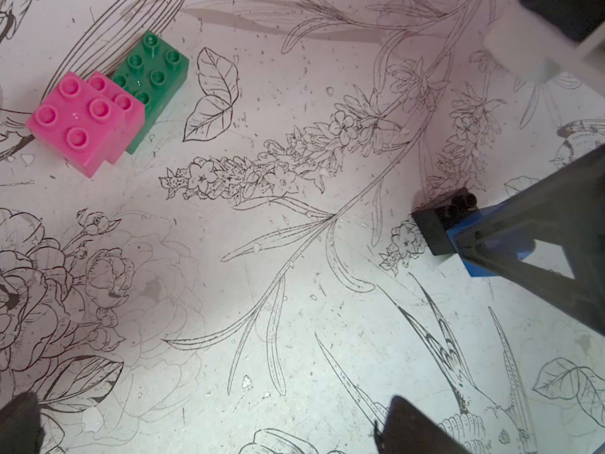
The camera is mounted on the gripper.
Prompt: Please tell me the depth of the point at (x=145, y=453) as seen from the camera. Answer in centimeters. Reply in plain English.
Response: 17.7 centimetres.

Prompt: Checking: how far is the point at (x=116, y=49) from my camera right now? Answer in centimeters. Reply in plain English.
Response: I'd estimate 20.3 centimetres.

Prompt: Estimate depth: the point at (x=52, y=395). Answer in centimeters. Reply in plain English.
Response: Estimated at 16.1 centimetres.

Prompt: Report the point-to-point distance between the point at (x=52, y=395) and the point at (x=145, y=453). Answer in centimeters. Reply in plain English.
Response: I'd say 5.8 centimetres.

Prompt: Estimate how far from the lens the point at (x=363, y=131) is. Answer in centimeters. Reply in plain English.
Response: 26.8 centimetres, roughly.

